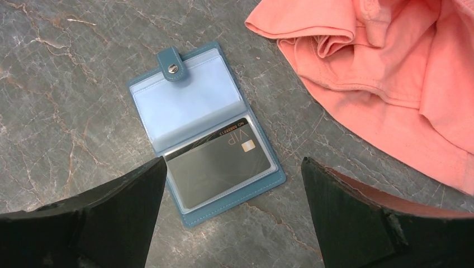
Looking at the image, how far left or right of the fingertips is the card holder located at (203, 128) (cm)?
left by 2.9 cm
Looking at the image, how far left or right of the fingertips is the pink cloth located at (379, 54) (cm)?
right by 12.5 cm
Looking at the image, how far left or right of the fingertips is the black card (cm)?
left by 1.1 cm
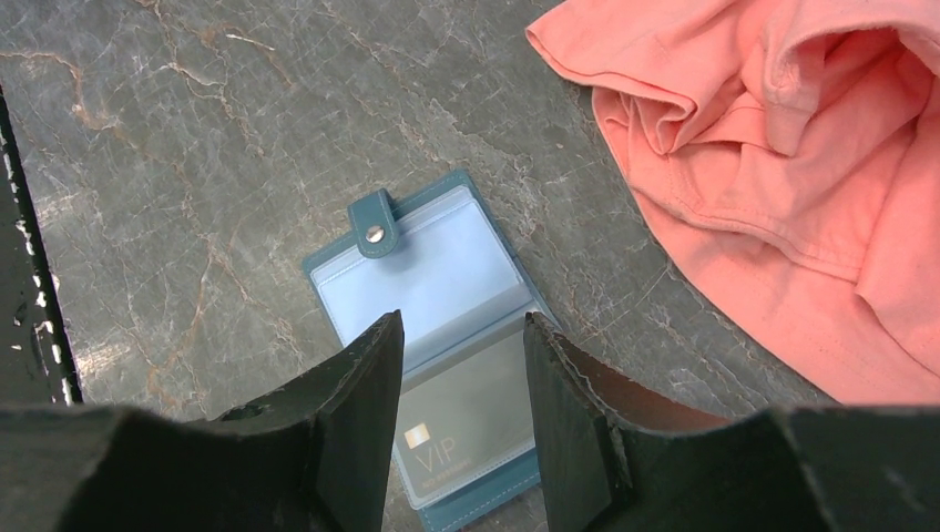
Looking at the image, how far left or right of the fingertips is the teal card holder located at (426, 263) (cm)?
left by 2.0 cm
